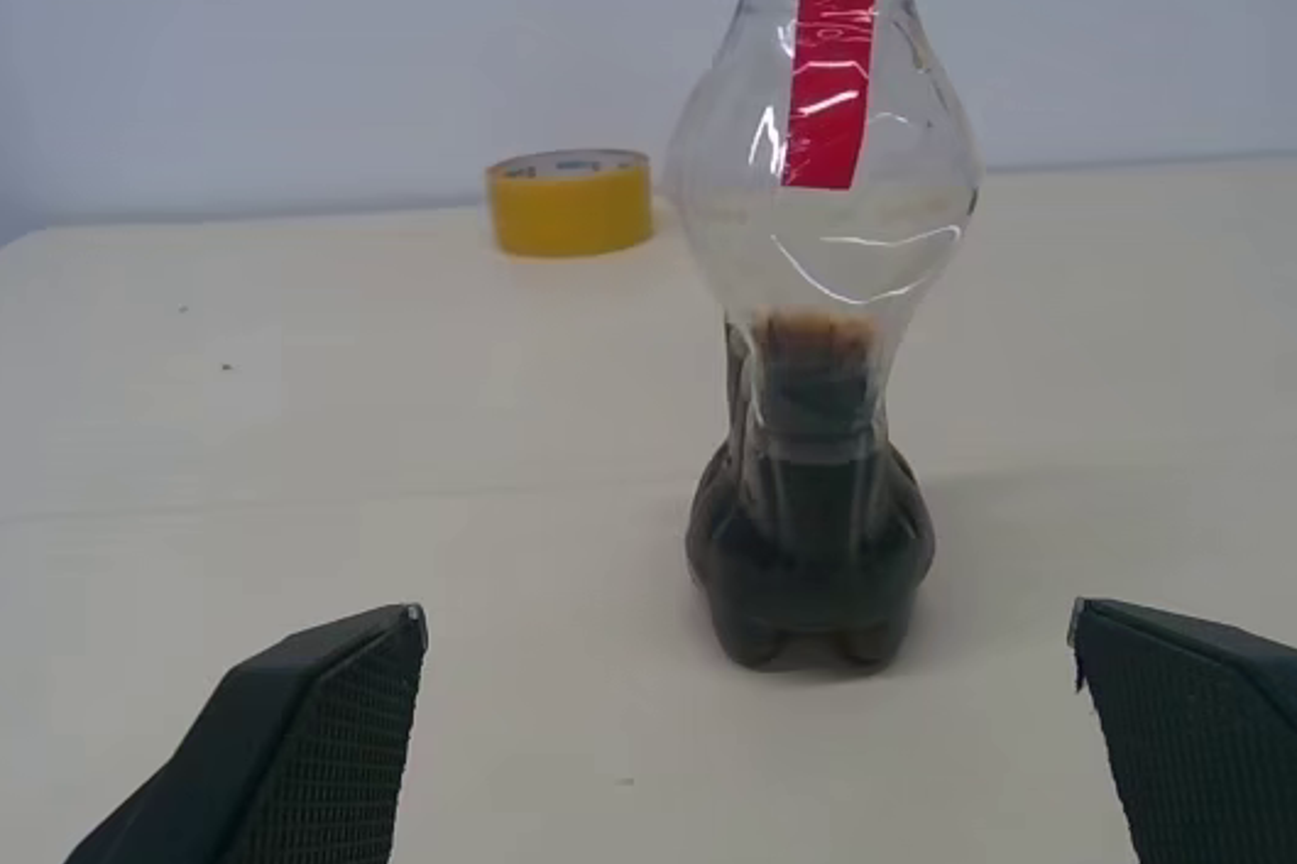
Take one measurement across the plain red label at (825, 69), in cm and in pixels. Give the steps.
Real span ≈ 1.2 cm
Edges: (791, 66), (869, 73)
Span in the image = √((869 − 791)² + (73 − 66)²) = 78 px
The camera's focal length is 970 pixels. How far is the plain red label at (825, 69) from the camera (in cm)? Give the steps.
Depth = focal length × real span / span in the image = 970 × 1.2 / 78 = 14.9 cm
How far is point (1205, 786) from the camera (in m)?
0.079
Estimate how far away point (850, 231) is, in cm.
16.1
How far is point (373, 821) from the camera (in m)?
0.086
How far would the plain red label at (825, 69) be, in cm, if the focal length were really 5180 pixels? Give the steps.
Depth = focal length × real span / span in the image = 5180 × 1.2 / 78 = 79.7 cm
